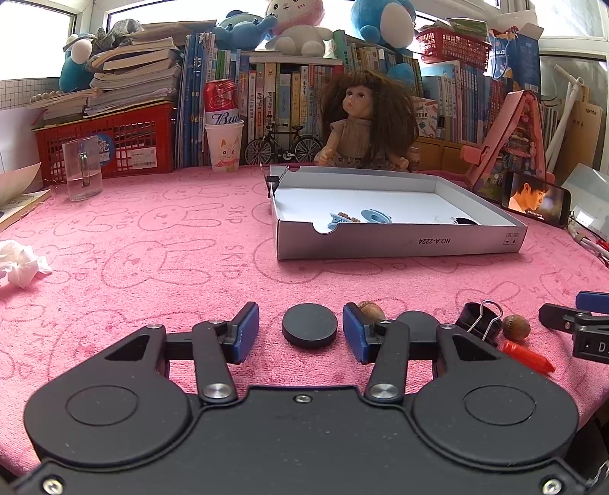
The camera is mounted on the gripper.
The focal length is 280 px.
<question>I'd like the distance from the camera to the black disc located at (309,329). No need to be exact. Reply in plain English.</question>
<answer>Maybe 6 in.</answer>
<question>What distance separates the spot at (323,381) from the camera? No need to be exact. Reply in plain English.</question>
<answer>5 in.</answer>
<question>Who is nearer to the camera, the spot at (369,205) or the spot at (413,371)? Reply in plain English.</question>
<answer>That's the spot at (413,371).</answer>
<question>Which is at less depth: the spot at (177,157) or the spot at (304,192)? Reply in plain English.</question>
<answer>Going with the spot at (304,192).</answer>
